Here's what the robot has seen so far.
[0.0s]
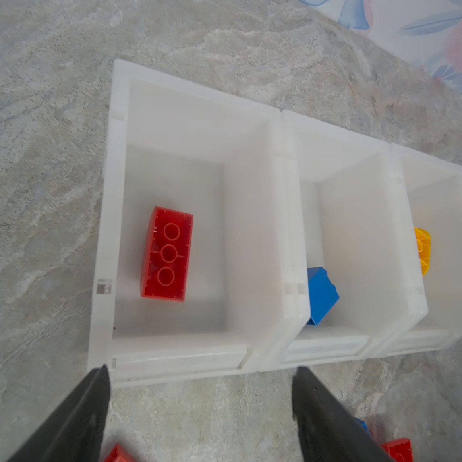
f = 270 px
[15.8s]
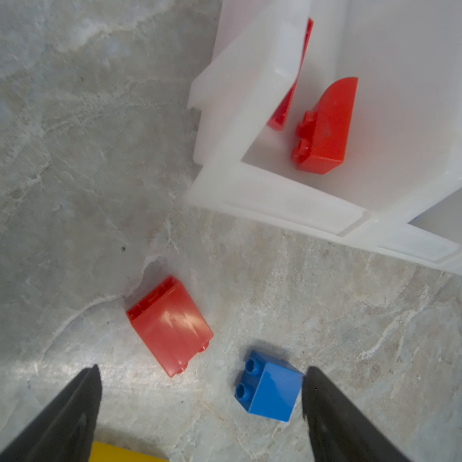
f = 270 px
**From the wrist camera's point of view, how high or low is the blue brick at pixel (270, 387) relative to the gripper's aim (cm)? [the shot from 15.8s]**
down by 7.8 centimeters

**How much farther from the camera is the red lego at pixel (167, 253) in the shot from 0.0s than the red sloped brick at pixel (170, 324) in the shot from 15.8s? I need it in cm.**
6.7 centimeters

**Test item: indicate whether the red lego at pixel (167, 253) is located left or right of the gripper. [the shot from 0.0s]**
left

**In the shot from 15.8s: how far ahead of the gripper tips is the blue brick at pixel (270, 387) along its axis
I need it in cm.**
about 5.1 centimeters

